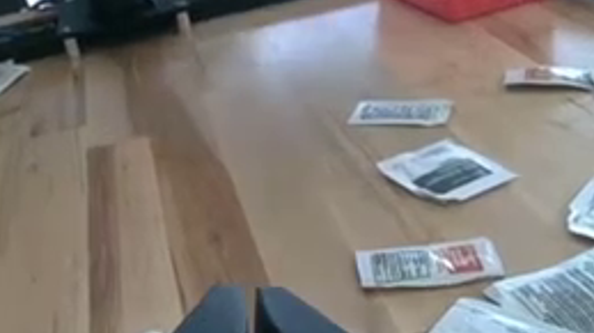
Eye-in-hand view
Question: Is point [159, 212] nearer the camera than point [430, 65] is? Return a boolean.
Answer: True

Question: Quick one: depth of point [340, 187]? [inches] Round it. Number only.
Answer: 17

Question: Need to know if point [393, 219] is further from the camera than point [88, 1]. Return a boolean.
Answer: False

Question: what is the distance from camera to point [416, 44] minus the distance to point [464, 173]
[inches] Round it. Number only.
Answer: 7

